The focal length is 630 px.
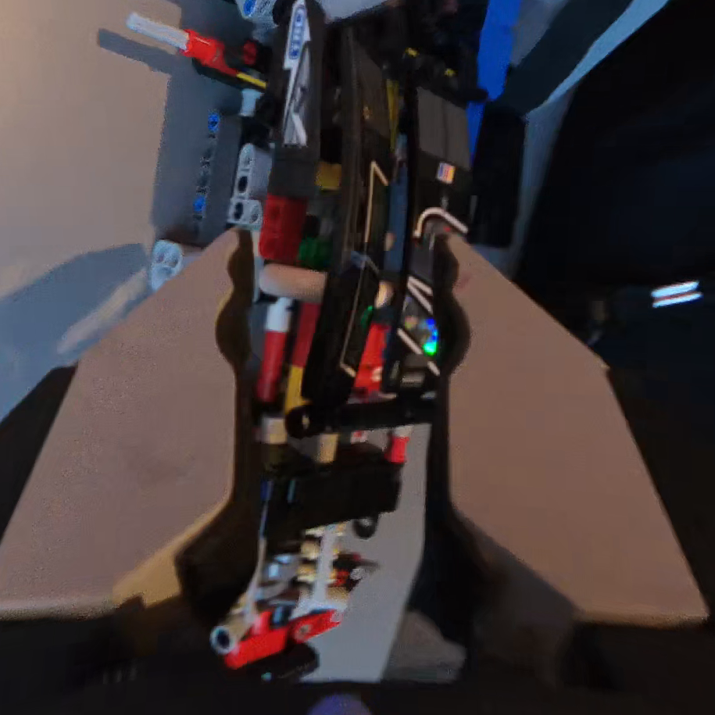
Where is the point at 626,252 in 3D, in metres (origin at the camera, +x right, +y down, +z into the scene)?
(0.117, -0.047, 0.274)

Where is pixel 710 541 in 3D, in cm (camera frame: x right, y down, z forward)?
(3.8, 1.9, 7.2)

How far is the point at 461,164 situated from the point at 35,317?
4.82 inches

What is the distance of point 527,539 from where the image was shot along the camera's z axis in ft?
0.235

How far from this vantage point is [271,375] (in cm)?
16.0

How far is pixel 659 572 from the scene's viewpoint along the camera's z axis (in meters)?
0.069

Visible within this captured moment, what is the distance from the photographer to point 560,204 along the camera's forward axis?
0.977ft

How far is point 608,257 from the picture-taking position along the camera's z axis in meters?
0.278

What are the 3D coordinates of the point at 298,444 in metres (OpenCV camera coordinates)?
(-0.016, 0.022, 0.174)

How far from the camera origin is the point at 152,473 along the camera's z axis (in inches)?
3.07

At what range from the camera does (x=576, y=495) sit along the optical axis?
0.076m

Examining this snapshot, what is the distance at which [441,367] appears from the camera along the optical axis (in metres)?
0.108

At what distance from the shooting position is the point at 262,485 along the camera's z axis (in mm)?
169
